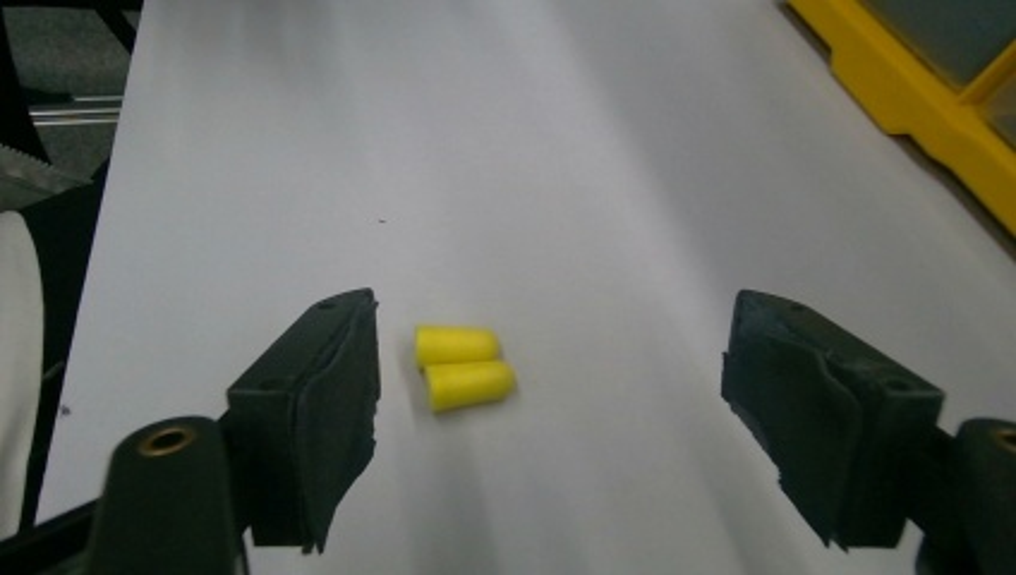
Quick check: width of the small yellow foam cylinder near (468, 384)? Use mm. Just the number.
11
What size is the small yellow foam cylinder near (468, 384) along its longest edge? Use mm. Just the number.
24
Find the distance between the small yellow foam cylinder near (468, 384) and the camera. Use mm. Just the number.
144
